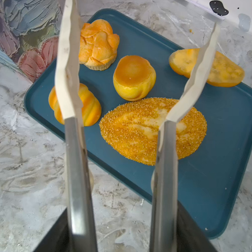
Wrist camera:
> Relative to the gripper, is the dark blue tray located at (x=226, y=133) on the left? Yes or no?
No.
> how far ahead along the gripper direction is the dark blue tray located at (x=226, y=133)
194 mm.
